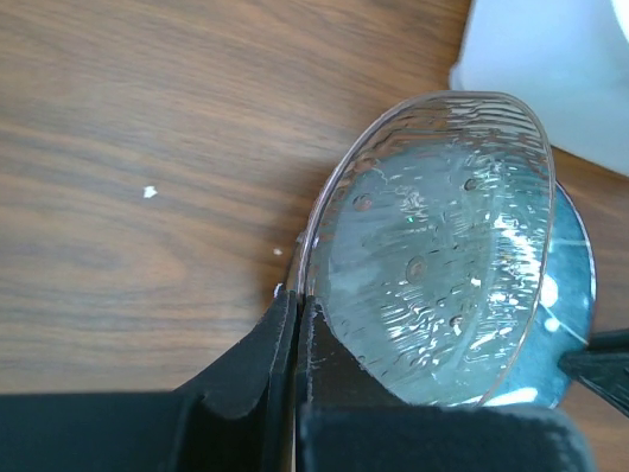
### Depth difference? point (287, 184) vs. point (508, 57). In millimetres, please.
51

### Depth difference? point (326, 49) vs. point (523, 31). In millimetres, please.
70

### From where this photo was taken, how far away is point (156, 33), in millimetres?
278

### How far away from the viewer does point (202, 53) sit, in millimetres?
285

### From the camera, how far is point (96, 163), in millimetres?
275

